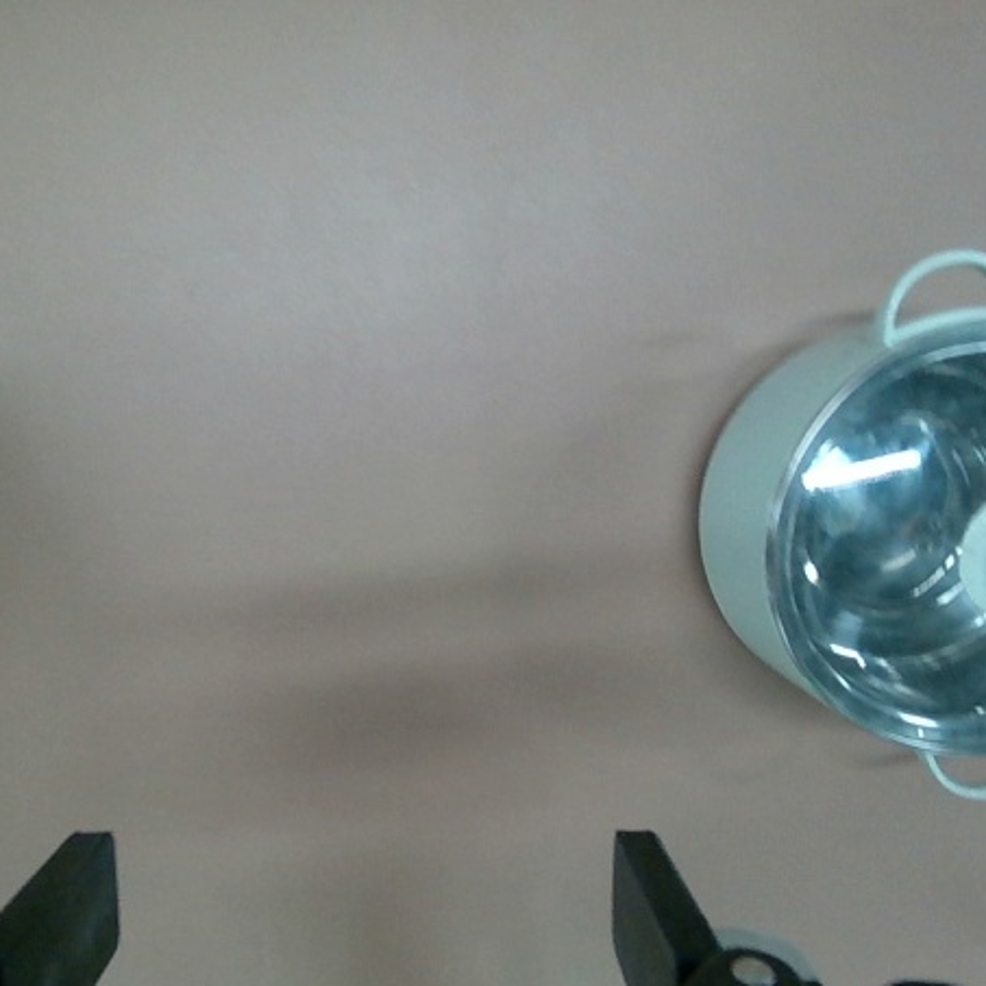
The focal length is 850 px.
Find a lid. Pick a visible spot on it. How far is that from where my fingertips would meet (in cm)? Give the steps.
Where the fingertips would meet: at (367, 850), depth ≈ 16.4 cm
Lid: at (939, 556), depth ≈ 55.6 cm
Forward = object depth - fingertip depth = 55.6 - 16.4 = 39.2 cm
Right of the fingertips ≈ 35.5 cm
Down from the fingertips ≈ -4.6 cm
Straight-line distance = √(forward² + right² + down²) = √(39.2² + 35.5² + (-4.6)²) = 53.1 cm
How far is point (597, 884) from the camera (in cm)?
62.4
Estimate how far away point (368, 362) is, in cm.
56.1
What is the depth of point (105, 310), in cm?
55.6
